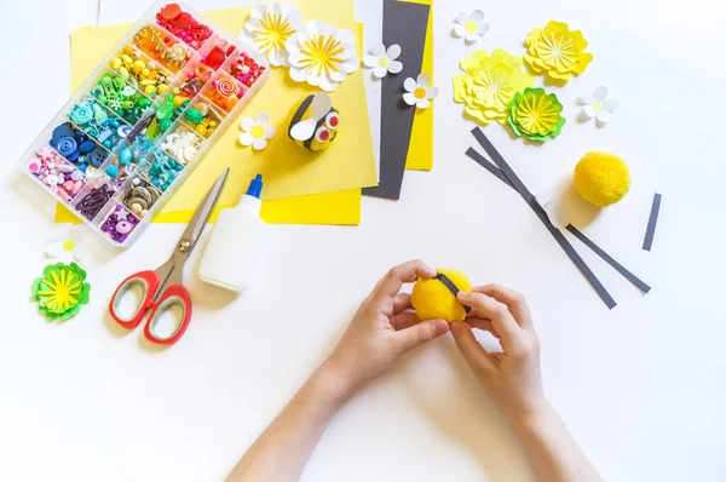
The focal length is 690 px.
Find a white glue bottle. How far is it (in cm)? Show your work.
Pixel: (235, 242)
Endpoints: (220, 287), (260, 174)
Apparent size = √((260 - 220)² + (287 - 174)²) = 120 px
Real size ≈ 11.3 cm
Depth = focal length × real size / apparent size = 690 × 11.3 / 120 = 65.0 cm
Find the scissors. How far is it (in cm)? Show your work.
Pixel: (167, 279)
Endpoints: (144, 334), (228, 167)
Apparent size = √((228 - 144)² + (334 - 167)²) = 187 px
Real size ≈ 17.7 cm
Depth = focal length × real size / apparent size = 690 × 17.7 / 187 = 65.3 cm
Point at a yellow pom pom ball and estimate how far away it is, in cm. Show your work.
Pixel: (439, 297)
Endpoints: (414, 307), (471, 286)
Apparent size = √((471 - 414)² + (307 - 286)²) = 61 px
Real size ≈ 5.4 cm
Depth = focal length × real size / apparent size = 690 × 5.4 / 61 = 61.1 cm
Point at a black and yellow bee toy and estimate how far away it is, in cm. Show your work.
Pixel: (313, 122)
Endpoints: (309, 149), (321, 92)
Apparent size = √((321 - 309)² + (149 - 92)²) = 58 px
Real size ≈ 5.5 cm
Depth = focal length × real size / apparent size = 690 × 5.5 / 58 = 65.4 cm
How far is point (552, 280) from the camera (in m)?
0.676
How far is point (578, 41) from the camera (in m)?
0.718
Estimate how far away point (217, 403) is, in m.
0.642
